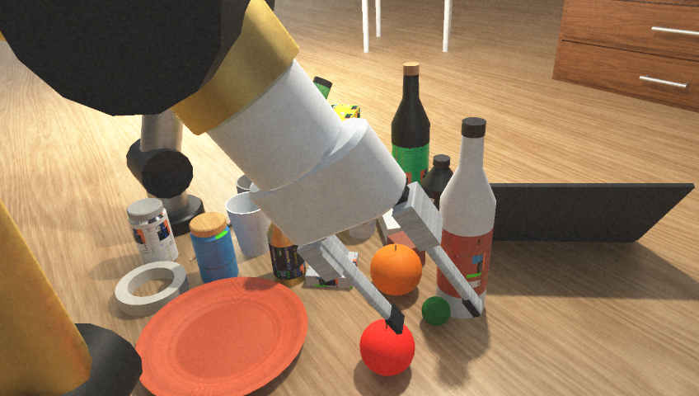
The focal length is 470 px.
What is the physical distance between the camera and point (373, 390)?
609mm

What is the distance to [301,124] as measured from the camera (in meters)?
0.262

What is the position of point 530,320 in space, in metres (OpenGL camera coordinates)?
(0.270, -0.183, -0.700)

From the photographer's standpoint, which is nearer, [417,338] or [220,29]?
[220,29]

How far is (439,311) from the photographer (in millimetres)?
677

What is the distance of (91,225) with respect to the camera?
3.313ft

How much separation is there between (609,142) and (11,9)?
132.4 cm

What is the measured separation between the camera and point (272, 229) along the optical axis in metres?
0.756

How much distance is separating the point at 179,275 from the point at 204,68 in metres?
0.663

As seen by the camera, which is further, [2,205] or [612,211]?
[612,211]

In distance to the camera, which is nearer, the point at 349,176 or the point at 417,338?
the point at 349,176

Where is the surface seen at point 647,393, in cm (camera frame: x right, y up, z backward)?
(37.0, -24.3, -58.3)

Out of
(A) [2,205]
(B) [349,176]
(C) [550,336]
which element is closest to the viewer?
(B) [349,176]

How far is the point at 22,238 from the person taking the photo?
15.83 inches

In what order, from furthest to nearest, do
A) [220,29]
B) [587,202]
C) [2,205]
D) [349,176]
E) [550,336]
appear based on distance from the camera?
[587,202] → [550,336] → [2,205] → [349,176] → [220,29]

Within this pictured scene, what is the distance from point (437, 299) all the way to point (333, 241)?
380mm

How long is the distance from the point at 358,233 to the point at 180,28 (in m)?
0.721

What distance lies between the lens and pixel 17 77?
2249mm

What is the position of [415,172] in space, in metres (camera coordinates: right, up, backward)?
(0.130, 0.050, -0.929)

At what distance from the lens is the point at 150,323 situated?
0.712m

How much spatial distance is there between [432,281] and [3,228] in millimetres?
598

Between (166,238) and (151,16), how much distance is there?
2.313 ft

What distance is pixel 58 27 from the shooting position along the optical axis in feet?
0.676
